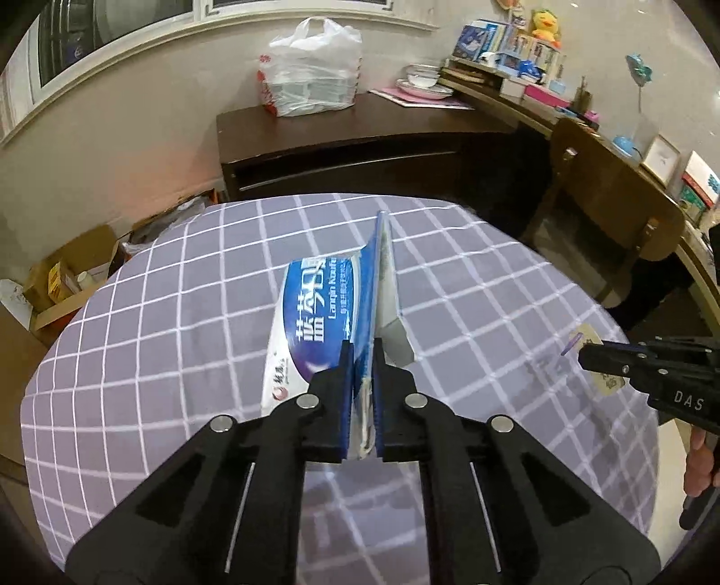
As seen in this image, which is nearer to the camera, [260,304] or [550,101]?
[260,304]

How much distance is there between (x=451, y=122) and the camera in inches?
26.78

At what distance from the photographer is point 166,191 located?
0.743 metres

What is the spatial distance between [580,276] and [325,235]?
0.811 metres

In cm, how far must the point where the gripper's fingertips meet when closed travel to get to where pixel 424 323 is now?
6.8

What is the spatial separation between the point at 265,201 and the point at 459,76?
925 mm

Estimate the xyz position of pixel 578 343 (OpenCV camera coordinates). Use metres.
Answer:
(0.181, 0.055, 0.176)

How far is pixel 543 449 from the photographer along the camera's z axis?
0.051 meters

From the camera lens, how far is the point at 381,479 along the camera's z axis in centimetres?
11.9

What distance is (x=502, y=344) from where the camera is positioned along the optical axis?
6.93 inches

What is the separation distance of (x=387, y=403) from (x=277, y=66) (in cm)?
73.1

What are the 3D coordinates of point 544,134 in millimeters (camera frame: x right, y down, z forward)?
(523, -409, 592)

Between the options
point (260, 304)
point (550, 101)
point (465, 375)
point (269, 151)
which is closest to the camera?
point (465, 375)

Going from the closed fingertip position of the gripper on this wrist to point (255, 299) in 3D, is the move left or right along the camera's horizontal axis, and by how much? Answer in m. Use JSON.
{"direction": "left", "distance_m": 0.075}

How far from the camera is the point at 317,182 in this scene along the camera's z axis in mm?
548

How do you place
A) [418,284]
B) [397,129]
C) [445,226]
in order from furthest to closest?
[397,129], [445,226], [418,284]

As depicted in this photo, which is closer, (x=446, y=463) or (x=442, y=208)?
(x=446, y=463)

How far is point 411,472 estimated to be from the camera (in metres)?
0.121

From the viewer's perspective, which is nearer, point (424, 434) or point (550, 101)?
point (424, 434)

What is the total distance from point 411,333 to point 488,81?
1.030m

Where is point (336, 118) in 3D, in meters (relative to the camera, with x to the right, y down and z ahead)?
(-0.062, -0.392, 0.607)

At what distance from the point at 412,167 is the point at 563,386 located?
0.594m

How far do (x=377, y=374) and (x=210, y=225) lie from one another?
220mm

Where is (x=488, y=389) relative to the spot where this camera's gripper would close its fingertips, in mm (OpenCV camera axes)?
(81, 37, 23)

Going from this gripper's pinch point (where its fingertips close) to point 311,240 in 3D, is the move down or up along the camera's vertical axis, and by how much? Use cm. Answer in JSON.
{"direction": "up", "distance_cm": 6.5}

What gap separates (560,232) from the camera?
2.499 ft

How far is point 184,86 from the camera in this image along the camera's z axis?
21.30 inches
